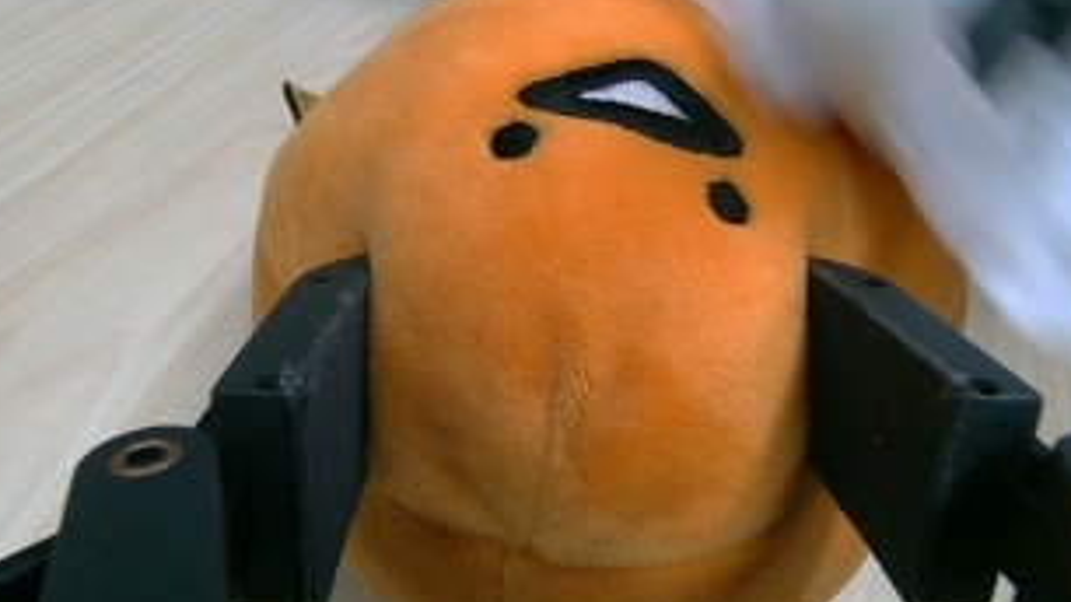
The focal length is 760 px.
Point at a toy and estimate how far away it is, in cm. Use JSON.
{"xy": [600, 365], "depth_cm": 7.9}
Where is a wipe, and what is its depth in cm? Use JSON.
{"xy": [1069, 190], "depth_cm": 9.1}
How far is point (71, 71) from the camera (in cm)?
23.5
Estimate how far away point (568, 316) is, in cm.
7.9
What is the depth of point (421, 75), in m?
0.096
